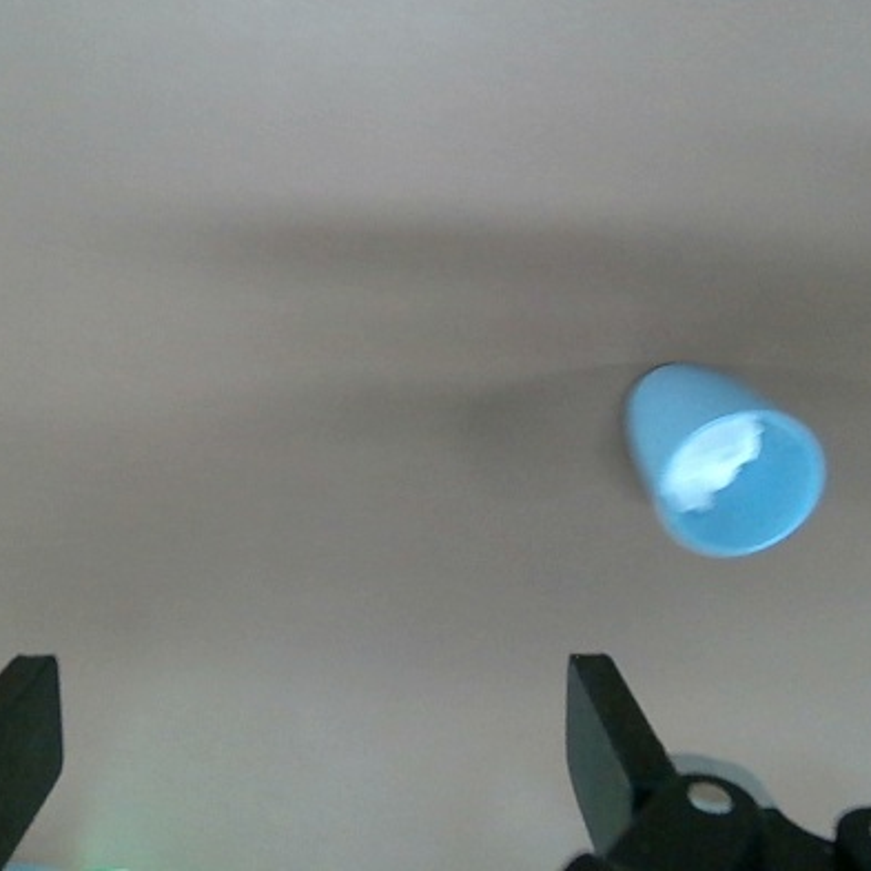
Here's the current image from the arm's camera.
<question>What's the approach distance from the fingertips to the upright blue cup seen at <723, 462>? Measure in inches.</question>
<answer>13.0 inches</answer>
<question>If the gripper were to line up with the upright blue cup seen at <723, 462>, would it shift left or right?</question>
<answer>right</answer>
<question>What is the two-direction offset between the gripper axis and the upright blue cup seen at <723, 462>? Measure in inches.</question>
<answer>right: 8.4 inches, then down: 1.3 inches</answer>
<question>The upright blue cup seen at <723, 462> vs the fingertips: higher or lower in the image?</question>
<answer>higher</answer>
